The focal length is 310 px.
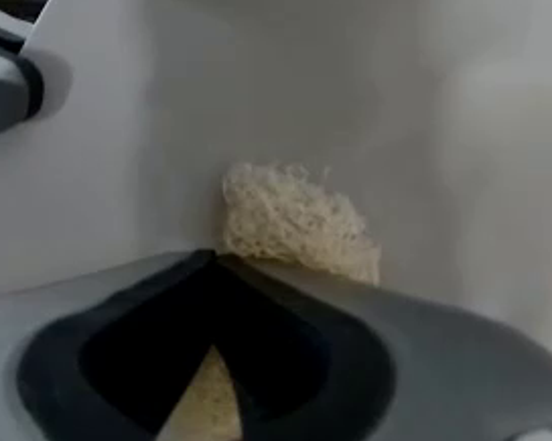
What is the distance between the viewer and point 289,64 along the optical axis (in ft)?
0.378

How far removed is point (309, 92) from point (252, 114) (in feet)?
0.087

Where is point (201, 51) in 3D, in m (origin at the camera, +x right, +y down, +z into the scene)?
(-0.027, -0.063, 0.102)

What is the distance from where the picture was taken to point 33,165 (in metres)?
0.089

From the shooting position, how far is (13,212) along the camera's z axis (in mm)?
91

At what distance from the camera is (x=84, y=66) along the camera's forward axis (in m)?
0.080

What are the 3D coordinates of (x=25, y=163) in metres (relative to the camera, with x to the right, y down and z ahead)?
(-0.088, -0.014, 0.087)

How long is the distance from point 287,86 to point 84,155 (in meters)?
0.085

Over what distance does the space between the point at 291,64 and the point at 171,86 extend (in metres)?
0.051

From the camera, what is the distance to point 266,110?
0.121 m

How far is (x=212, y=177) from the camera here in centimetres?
12.5

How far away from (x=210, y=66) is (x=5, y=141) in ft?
0.272

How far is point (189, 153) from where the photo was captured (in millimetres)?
120

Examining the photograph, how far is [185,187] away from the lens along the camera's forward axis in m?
0.125

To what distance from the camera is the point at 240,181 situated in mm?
124

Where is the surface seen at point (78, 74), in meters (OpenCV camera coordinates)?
(-0.066, -0.045, 0.081)
